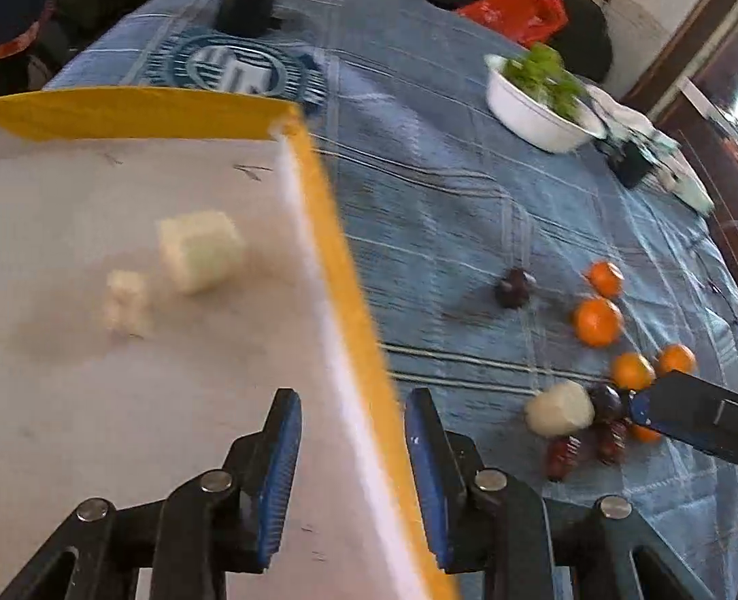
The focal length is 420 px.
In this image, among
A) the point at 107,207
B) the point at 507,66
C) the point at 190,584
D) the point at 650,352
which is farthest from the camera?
the point at 507,66

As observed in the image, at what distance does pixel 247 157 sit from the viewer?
9.99 inches

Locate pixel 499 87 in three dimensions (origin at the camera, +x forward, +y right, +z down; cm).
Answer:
(37.5, 13.6, -21.7)

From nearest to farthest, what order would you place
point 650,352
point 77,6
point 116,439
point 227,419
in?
point 116,439 → point 227,419 → point 650,352 → point 77,6

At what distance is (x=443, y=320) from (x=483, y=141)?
0.214 metres

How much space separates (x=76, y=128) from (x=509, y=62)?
0.388m

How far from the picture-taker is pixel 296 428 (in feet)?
0.360

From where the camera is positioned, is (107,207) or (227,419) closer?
(227,419)

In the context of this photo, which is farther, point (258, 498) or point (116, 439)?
point (116, 439)

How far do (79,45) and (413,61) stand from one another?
99.1 centimetres

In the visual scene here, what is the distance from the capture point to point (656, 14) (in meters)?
1.159

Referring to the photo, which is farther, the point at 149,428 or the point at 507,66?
the point at 507,66

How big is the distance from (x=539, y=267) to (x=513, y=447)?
0.473 ft

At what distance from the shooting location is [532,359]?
26.1cm

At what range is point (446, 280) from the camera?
0.266 meters

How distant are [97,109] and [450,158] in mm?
258

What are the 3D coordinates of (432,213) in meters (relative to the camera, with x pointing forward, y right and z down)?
(0.294, 0.046, -0.062)

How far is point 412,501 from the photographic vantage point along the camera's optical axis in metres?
0.156

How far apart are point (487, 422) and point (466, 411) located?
15mm

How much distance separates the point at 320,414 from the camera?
0.190m

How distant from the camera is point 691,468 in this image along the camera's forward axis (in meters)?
0.266

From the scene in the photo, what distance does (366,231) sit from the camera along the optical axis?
0.262 metres

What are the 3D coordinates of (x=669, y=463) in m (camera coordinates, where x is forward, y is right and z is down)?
(0.259, 0.248, 0.135)
